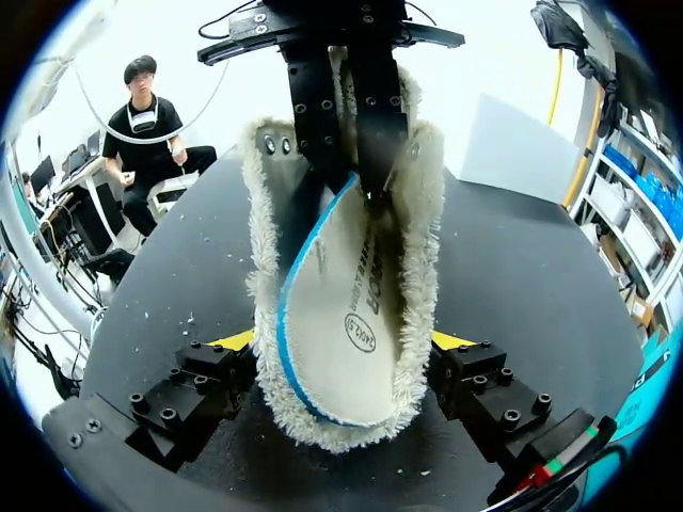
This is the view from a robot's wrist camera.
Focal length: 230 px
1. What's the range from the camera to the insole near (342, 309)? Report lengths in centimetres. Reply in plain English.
It's 7.9 cm away.
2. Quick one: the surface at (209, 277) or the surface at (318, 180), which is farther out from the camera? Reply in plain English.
The surface at (209, 277) sits farther back.
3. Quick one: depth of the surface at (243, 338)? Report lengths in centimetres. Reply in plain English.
Roughly 8.8 cm from the viewpoint.
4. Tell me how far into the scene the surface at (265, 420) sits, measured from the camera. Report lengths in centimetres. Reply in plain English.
8.5 cm or so.
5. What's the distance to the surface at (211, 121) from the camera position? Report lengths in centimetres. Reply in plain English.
Estimated at 120.7 cm.
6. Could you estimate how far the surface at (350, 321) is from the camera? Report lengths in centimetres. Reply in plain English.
8.0 cm from the camera.
